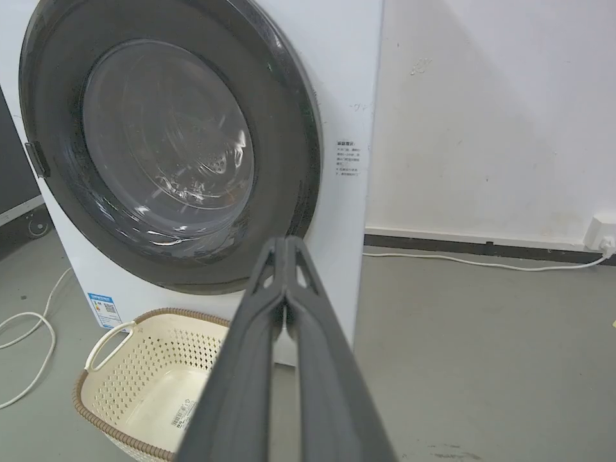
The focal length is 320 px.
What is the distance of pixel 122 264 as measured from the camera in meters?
0.56

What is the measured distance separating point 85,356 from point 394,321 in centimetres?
76.5

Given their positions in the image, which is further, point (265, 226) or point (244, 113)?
point (265, 226)

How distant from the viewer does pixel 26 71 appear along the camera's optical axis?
16.44 inches

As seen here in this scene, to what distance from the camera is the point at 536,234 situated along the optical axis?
1.00m

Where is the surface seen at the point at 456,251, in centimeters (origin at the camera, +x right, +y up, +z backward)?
(47.5, -6.5, -105.8)

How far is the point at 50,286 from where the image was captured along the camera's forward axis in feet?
3.05

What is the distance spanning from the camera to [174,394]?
62.3 cm

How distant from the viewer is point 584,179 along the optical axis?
908mm

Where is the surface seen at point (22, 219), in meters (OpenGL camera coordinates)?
(-1.152, 0.045, -1.141)

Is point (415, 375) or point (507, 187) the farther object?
point (507, 187)

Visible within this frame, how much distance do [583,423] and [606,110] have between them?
0.73 meters

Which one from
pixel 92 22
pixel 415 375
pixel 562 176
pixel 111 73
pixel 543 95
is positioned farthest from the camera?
pixel 562 176

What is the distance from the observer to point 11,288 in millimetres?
920

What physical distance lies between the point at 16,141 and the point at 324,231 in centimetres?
124.8

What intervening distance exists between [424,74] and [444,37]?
0.09 metres

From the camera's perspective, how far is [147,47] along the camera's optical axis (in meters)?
0.40

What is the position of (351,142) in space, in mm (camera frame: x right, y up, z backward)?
(56, 115, -413)

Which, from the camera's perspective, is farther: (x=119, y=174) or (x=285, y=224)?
(x=119, y=174)

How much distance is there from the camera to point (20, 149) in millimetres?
1039

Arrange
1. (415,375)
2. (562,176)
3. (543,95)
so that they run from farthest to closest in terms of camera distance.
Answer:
(562,176) > (543,95) > (415,375)

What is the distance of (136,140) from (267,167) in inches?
10.40

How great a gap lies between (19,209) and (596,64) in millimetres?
1829
